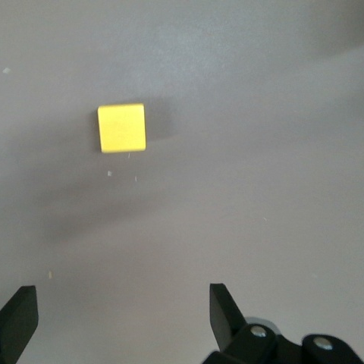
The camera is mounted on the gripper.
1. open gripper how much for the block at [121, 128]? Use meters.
0.055 m.
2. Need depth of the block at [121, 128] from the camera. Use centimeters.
33.1 cm.
